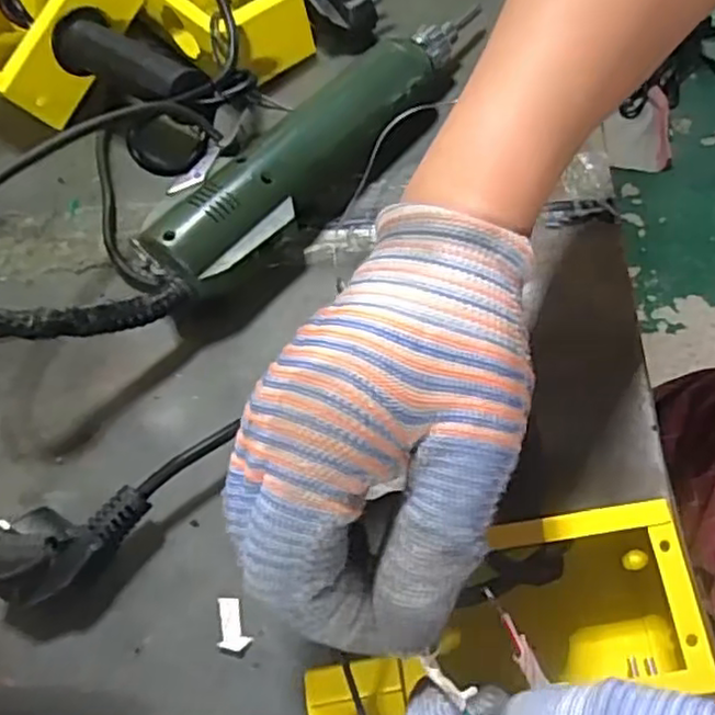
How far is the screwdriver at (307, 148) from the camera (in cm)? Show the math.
Opposite edges: (154, 269), (478, 13)
True size across the line of sight ~ 21.7 cm
Apparent size = sqrt((478 - 154)**2 + (269 - 13)**2) = 413 px
Focal length ~ 710 px
Depth = focal length * true size / apparent size = 710 * 21.7 / 413 = 37.3 cm
